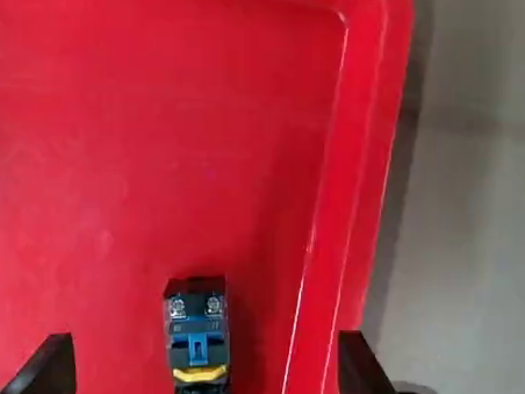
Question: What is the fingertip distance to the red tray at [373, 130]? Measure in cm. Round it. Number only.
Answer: 12

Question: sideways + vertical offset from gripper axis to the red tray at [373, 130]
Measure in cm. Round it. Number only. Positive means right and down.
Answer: 7, -7

